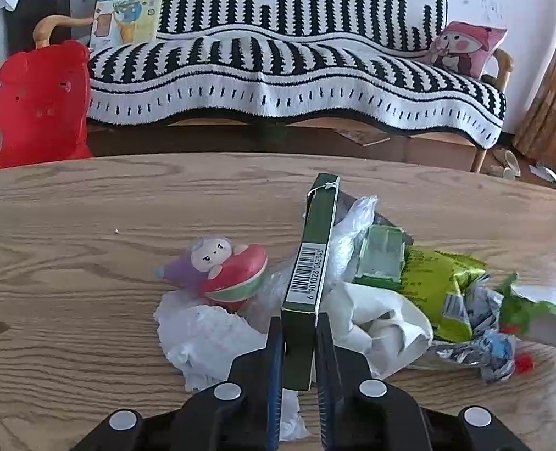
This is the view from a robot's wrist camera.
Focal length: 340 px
The spot at column 435, row 147 is at a depth of 56.1in.
The vector from the spot at column 90, row 43 to the white barcode label at column 311, row 265 has a length of 57.6in.
Relative to the camera, the oval wooden table at column 74, row 238 sits at a depth of 11.5in.
